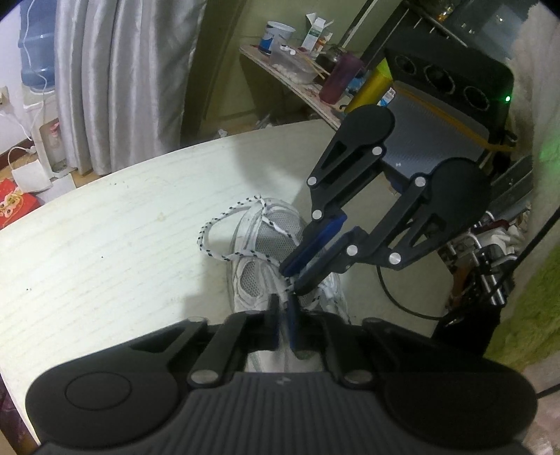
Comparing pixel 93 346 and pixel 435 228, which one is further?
pixel 93 346

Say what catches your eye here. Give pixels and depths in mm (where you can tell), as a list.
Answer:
- black cable [392,300]
- cluttered shelf [297,80]: 703 mm
- pale table [105,226]: 201 mm

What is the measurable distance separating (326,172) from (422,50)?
10.2 centimetres

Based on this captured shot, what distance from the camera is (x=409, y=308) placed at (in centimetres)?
30.6

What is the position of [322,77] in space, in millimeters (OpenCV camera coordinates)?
(121, -482, 666)

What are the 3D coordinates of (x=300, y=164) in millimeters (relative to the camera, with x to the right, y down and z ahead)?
(25, -103, 351)

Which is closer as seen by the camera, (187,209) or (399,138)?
(399,138)

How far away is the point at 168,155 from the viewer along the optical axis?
267 millimetres

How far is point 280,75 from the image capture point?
0.70 m

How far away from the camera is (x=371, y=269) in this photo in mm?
310

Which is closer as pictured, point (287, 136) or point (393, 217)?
point (393, 217)

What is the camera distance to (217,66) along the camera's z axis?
73.4cm

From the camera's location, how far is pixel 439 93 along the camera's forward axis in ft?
0.37

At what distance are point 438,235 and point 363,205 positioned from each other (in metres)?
0.25

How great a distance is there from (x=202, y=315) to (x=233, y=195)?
0.440ft

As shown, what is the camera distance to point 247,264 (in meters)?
0.21

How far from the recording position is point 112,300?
6.93 inches

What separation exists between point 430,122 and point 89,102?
834 mm
